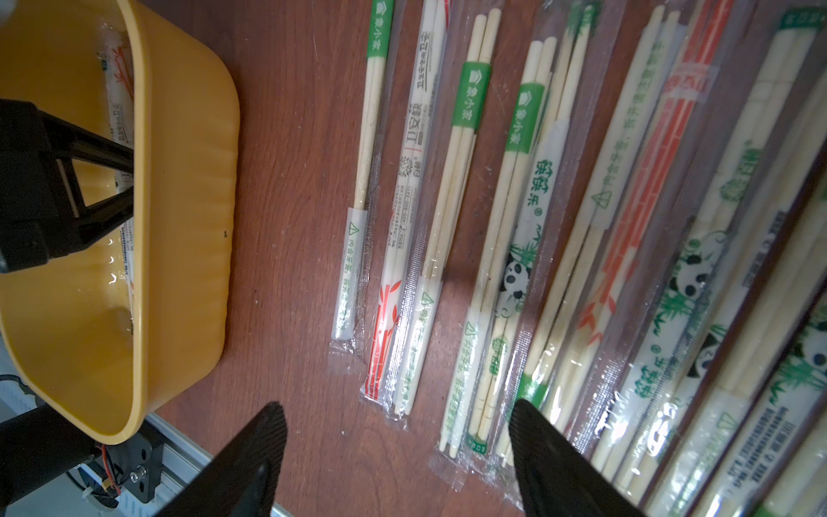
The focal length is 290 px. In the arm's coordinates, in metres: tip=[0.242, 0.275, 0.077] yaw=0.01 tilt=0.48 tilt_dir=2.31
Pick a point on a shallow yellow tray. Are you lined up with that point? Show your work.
Shallow yellow tray: at (104, 367)
Where the gripper would land: (445, 340)
Error right in the picture ≈ -0.255 m
Error up in the picture ≈ -0.045 m
Picture right, in the arm's axes = (cos(yaw), sin(yaw)) = (cos(0.01), sin(0.01)) = (1.000, 0.010)
Picture up, in the arm's axes = (-sin(yaw), cos(yaw)) = (-0.010, 1.000)
Move = error right × picture right + error up × picture up = -0.255 × (1.000, 0.010) + (-0.045) × (-0.010, 1.000) = (-0.255, -0.048) m
Goal = tip + move = (0.242, 0.275) + (-0.255, -0.048) = (-0.013, 0.227) m
Length of the move = √((-0.255)² + (-0.048)²) = 0.259 m
Lined up (within 0.02 m)? 0.259 ≥ 0.02, so no
